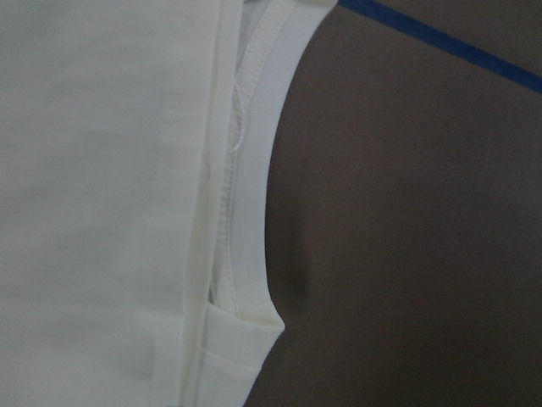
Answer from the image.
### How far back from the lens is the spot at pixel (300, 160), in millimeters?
About 198 mm.

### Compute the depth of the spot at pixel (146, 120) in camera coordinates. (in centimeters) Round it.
About 17 cm.

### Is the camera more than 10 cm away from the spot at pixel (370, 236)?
Yes.

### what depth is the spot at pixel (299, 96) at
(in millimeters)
About 197 mm.

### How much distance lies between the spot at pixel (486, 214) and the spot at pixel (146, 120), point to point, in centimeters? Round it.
About 21 cm.

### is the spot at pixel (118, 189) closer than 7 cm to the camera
No.

